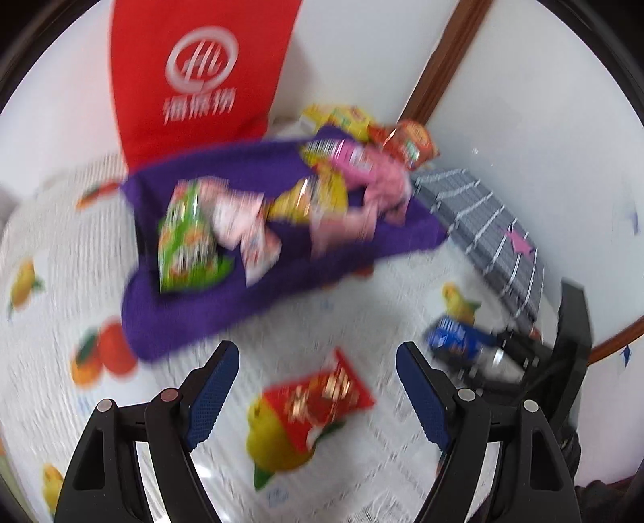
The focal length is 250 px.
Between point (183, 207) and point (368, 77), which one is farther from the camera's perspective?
point (368, 77)

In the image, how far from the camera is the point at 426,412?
0.246ft

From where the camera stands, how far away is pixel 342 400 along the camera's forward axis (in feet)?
0.531

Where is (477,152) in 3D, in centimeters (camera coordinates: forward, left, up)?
(48.0, -41.5, 32.9)

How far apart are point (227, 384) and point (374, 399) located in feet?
0.455

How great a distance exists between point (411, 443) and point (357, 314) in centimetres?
13.2

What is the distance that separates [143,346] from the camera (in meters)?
0.144

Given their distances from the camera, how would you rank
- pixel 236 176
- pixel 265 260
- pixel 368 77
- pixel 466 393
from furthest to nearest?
pixel 368 77 > pixel 236 176 > pixel 265 260 > pixel 466 393

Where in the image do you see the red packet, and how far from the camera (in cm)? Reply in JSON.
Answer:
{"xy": [322, 396], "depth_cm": 16.4}

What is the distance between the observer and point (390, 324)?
0.233 metres

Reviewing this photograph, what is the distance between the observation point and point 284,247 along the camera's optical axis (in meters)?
0.244

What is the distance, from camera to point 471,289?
295 mm

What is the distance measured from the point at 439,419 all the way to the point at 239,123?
0.383m

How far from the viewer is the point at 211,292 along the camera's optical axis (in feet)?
0.566

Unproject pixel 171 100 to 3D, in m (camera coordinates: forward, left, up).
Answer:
(0.199, 0.176, 0.216)

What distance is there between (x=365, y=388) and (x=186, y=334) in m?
0.143

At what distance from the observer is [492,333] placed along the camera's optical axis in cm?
21.6

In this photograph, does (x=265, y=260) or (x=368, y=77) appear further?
(x=368, y=77)
